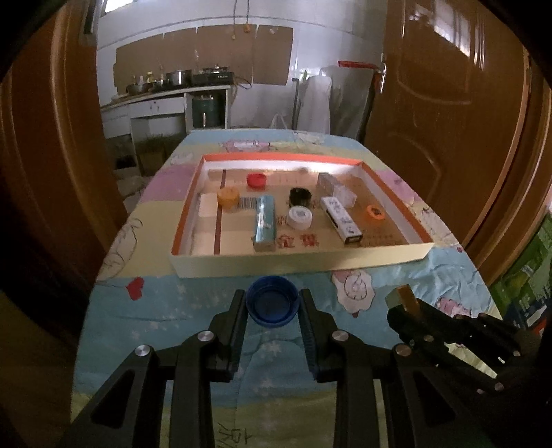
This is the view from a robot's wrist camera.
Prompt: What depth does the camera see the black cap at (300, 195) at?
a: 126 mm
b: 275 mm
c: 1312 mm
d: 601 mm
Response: b

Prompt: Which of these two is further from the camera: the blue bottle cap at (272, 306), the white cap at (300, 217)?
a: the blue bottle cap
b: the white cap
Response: b

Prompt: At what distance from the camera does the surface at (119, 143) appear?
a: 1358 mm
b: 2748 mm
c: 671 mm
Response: a

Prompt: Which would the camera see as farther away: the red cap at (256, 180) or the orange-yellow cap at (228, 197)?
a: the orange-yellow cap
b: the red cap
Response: b

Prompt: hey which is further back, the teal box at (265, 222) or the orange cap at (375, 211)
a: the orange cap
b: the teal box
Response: a

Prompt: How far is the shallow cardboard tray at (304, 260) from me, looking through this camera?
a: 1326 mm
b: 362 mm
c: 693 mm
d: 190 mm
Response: d

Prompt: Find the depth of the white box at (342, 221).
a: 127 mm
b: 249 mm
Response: b

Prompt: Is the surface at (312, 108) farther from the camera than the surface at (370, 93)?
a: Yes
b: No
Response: a

